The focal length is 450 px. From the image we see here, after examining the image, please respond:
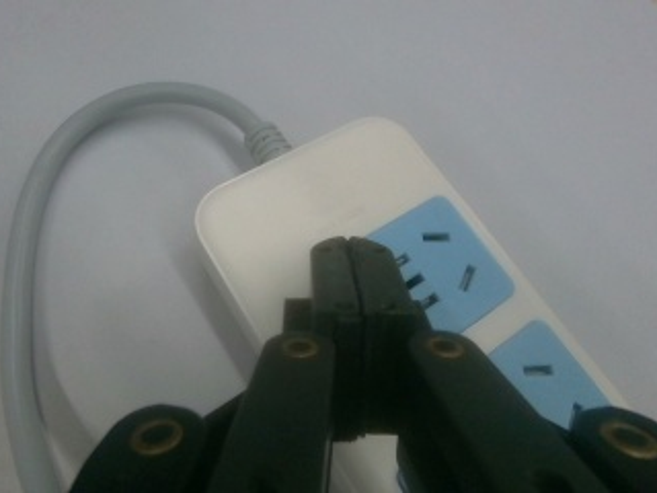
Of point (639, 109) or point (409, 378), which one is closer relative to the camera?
point (409, 378)

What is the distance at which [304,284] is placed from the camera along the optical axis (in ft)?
0.364

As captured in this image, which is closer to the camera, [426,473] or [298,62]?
[426,473]

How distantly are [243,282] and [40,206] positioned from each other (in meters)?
0.079

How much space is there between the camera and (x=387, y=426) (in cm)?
8.1

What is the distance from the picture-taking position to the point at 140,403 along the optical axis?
124 mm

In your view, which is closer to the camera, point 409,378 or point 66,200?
point 409,378

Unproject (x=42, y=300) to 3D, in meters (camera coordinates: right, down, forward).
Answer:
(-0.086, 0.016, 0.129)

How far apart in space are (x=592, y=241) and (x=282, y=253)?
124mm

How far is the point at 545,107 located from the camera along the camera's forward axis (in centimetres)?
19.1

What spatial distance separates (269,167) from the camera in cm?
12.4

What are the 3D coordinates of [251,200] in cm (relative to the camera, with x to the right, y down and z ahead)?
(-2.1, -1.2, 11.9)

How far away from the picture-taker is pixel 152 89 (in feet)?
0.500

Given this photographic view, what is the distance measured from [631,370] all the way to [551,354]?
0.059 m

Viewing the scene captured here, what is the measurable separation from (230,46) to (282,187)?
88mm

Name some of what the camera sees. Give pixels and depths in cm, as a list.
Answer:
- power strip (284, 237): 11.6 cm

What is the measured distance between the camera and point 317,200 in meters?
0.122

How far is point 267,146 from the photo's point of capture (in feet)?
0.451
